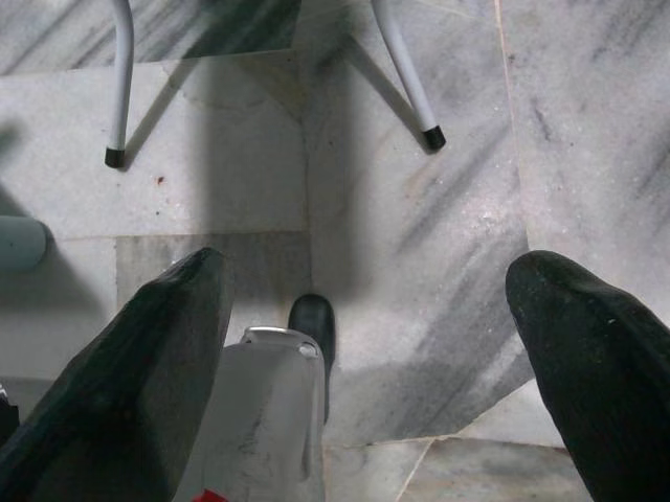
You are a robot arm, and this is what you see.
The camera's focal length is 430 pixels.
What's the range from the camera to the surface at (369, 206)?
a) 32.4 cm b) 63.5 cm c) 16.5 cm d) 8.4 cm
b) 63.5 cm
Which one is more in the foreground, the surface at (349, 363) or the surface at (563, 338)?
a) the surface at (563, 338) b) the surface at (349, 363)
a) the surface at (563, 338)
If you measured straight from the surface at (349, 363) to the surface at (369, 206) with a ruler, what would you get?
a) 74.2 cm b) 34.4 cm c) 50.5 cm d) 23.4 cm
d) 23.4 cm
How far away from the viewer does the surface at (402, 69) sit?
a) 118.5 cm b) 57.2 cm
b) 57.2 cm
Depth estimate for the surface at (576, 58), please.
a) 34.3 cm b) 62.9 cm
b) 62.9 cm
